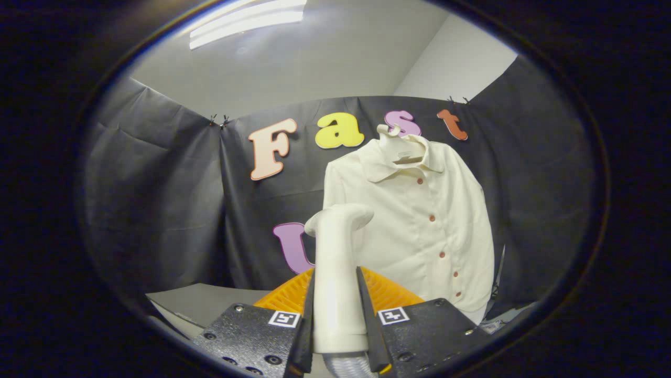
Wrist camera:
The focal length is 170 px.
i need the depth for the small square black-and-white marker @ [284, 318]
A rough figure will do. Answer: Somewhere near 6 centimeters.
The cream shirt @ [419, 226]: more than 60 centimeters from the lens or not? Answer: No
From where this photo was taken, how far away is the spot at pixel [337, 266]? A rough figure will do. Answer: Close to 11 centimeters.
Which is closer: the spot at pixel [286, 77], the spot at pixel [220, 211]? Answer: It looks like the spot at pixel [220, 211] is nearer.
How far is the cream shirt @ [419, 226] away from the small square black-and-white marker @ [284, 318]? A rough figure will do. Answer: Just about 33 centimeters.
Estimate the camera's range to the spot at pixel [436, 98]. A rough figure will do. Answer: Somewhere near 137 centimeters.
